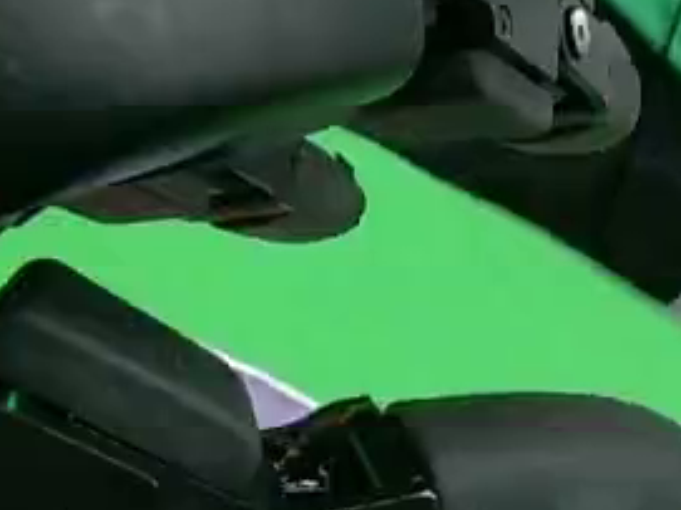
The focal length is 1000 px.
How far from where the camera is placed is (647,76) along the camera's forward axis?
0.83m

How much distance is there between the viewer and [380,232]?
17.58 inches

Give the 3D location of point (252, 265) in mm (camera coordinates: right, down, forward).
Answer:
(-32, 4, 378)

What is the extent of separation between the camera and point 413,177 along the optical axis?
0.51m

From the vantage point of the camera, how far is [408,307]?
0.41m

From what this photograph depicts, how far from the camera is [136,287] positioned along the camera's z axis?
33.4 centimetres

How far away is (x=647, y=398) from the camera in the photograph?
47.0 cm

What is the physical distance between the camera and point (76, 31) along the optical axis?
0.213ft

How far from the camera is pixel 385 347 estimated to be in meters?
0.38

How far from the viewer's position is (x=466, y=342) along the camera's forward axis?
1.372 ft

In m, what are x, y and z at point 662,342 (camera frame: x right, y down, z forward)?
(0.175, 0.048, 0.525)

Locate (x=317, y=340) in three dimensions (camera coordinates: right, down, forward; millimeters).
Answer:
(-8, 32, 366)
